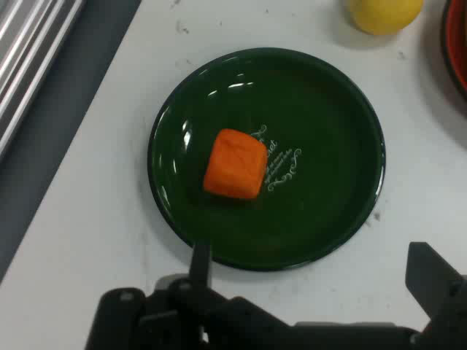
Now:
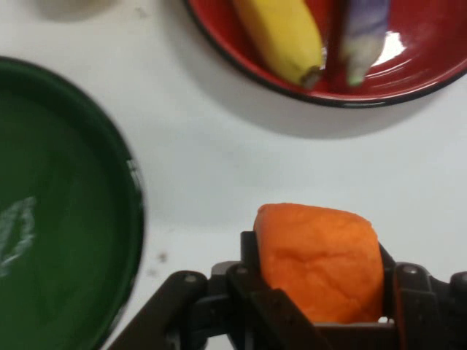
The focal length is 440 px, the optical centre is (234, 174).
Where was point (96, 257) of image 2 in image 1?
[331, 199]
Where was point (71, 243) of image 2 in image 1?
[317, 185]
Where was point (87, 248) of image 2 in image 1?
[327, 191]
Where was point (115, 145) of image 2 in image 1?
[371, 131]
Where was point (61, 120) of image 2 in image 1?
[335, 107]
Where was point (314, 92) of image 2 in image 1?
out of view
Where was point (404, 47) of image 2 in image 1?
out of view
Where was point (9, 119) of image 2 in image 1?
[301, 97]
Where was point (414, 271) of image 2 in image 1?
on the gripper
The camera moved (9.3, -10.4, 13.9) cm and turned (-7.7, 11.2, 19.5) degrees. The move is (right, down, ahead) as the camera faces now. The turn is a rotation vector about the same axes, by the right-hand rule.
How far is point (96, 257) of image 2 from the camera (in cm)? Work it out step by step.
In image 1: (331, 199)
Lens distortion: small
Corrected for the turn = (331, 199) rotated by (7.7, -11.2, -19.5) degrees = (238, 122)
Disparity in x = 238 - 96 = 142 px
Pixels from centre = 238 - 234 = 4 px
Depth = (focal length · move right - pixels from centre · move ahead) / disparity = (440 · 9.3 - 4 · 13.9) / 142 = (4092 - 55.6) / 142 = 4036.4 / 142 = 28.4 cm
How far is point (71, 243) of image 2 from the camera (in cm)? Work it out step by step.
In image 1: (317, 185)
Lens distortion: small
Corrected for the turn = (317, 185) rotated by (7.7, -11.2, -19.5) degrees = (221, 113)
Disparity in x = 221 - 71 = 150 px
Pixels from centre = 221 - 234 = -13 px
Depth = (focal length · move right - pixels from centre · move ahead) / disparity = (440 · 9.3 - (-13) · 13.9) / 150 = (4092 - (-180.7)) / 150 = 4272.7 / 150 = 28.5 cm
